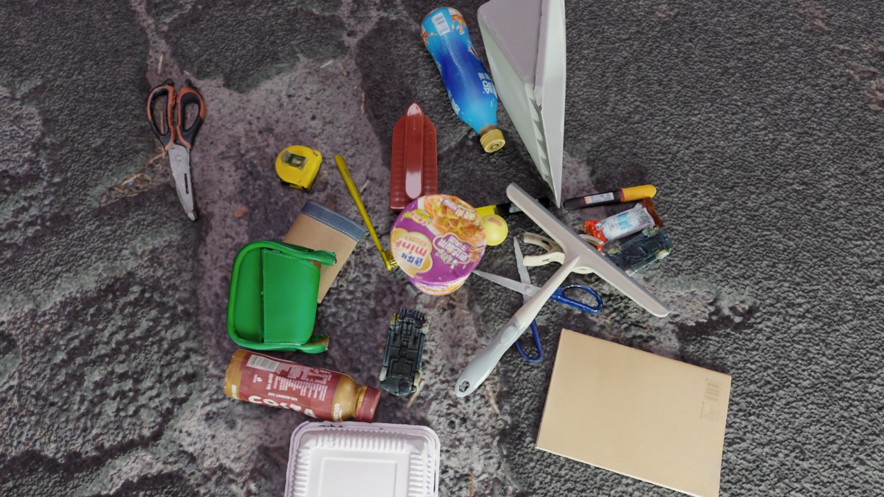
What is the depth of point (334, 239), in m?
0.79
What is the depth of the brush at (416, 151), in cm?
83.1
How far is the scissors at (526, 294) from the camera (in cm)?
79.4
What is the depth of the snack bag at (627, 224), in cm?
82.4
